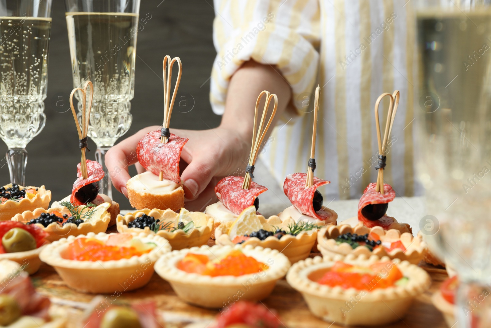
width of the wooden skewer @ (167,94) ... 0.8 centimetres.
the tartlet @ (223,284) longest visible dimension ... 6.0 centimetres.
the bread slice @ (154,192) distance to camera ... 46.0 centimetres.
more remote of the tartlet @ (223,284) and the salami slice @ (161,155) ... The salami slice.
